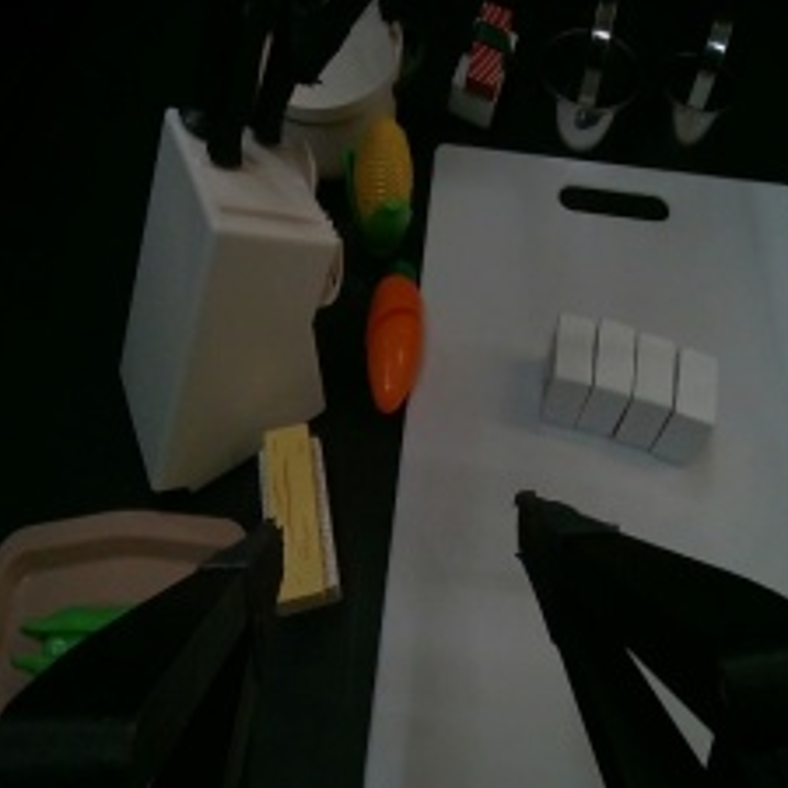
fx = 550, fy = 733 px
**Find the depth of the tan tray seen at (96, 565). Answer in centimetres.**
Somewhere near 30.1 cm.

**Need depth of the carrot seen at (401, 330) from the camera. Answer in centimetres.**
Roughly 32.7 cm.

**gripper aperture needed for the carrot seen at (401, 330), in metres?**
Around 0.034 m across.

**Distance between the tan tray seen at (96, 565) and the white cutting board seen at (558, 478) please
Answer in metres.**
Just about 0.263 m.

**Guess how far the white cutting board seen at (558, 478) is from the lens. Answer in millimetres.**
It's 320 mm away.

